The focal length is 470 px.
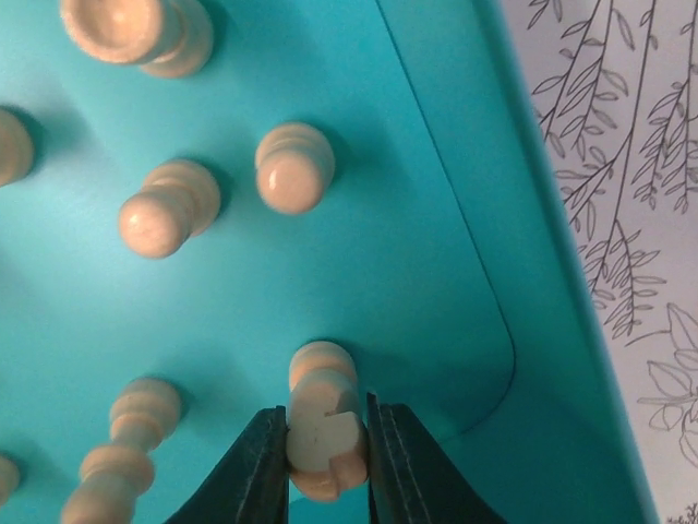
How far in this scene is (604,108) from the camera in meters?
0.105

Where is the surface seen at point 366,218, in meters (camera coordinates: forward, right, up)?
(0.106, 0.004, 0.010)

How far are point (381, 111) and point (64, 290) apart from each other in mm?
82

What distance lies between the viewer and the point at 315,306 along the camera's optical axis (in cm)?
11.2

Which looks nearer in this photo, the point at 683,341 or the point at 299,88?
the point at 299,88

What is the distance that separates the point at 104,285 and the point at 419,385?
0.268 feet

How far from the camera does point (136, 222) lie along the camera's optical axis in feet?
0.248

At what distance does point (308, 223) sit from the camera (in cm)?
10.5

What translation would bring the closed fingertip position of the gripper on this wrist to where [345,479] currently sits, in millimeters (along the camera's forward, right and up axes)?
(-11, 2, -5)

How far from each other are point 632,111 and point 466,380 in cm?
7.4

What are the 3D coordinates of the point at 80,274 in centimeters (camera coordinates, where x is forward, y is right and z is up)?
(10.4, -6.2, -0.3)

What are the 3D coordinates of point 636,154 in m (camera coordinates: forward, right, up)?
(0.110, 0.065, 0.025)

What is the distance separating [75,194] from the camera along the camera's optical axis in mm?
98

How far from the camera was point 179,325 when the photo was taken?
11.1 cm

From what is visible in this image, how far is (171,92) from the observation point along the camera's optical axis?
0.093 m

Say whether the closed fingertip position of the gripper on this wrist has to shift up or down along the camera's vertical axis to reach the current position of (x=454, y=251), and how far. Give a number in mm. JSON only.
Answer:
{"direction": "up", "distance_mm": 37}

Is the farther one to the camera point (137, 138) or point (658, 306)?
point (658, 306)

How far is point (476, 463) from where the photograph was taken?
0.375 feet

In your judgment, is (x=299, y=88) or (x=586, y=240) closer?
(x=299, y=88)

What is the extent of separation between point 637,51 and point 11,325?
15.4 cm

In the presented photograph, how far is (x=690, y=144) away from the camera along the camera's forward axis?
11.0 centimetres

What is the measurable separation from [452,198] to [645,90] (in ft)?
0.156

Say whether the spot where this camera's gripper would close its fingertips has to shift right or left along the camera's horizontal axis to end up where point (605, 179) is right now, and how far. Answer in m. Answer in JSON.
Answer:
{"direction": "right", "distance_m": 0.062}

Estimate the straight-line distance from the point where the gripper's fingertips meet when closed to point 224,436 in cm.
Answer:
4.3

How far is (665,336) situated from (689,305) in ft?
0.033
